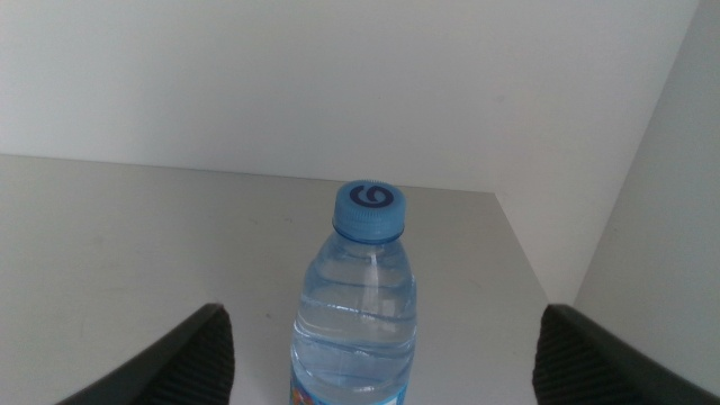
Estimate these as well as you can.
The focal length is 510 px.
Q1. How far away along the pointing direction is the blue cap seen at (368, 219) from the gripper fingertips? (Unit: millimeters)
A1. 93mm forward.

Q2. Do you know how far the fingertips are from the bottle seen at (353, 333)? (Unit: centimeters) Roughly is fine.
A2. About 12cm from the bottle seen at (353, 333).

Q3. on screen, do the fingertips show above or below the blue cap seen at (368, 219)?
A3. In the photo, the fingertips are below the blue cap seen at (368, 219).

